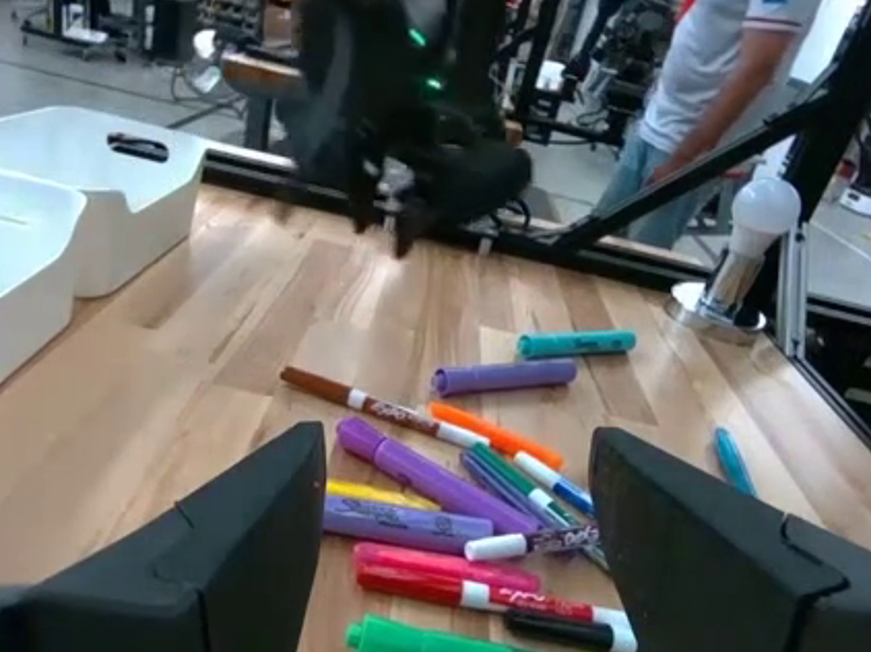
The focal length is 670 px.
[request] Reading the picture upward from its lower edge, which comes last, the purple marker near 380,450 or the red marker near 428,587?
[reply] the purple marker
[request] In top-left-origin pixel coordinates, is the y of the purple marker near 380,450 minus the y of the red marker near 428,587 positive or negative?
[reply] negative
